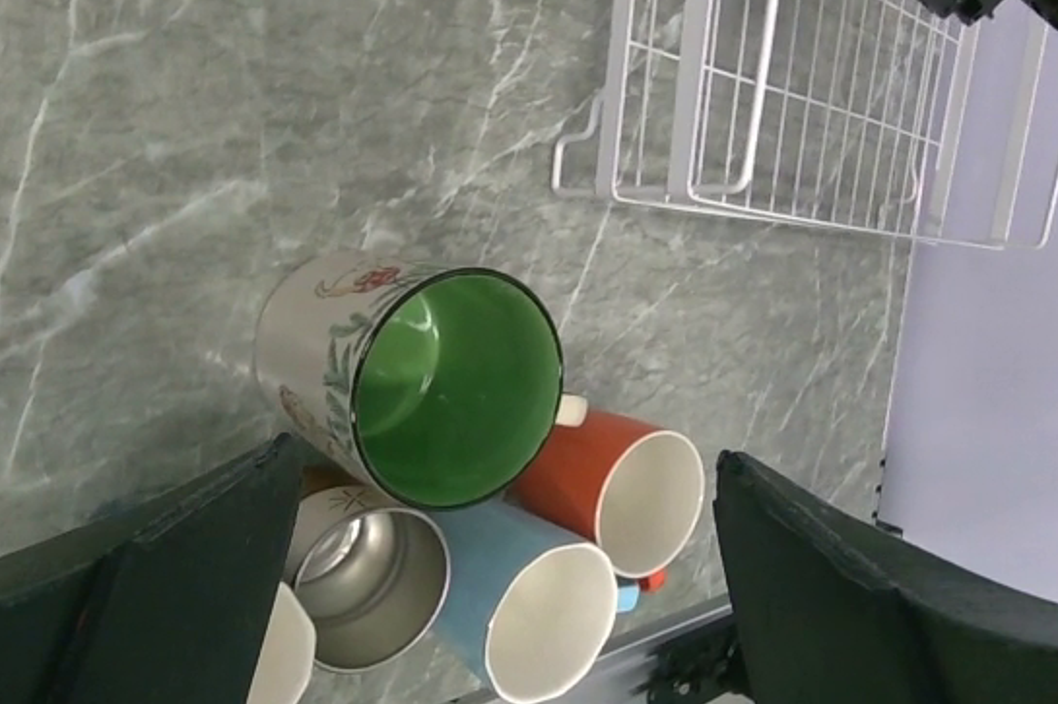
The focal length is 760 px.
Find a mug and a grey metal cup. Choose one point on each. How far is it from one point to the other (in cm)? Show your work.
Mug: at (416, 371), depth ~ 39.5 cm
Grey metal cup: at (369, 559), depth ~ 39.6 cm
Offset across the image ~ 10.1 cm
Depth offset = 39.6 - 39.5 = 0.1 cm
Straight-line distance = sqrt(offset across the image**2 + depth offset**2) = sqrt(10.1**2 + 0.1**2) = 10.1 cm
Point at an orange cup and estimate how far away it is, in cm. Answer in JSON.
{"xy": [589, 493], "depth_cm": 38.6}
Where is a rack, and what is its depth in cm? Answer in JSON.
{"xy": [783, 94], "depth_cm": 57.1}
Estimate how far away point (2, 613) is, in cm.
6.8
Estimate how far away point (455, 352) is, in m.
0.383
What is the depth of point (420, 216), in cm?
40.4
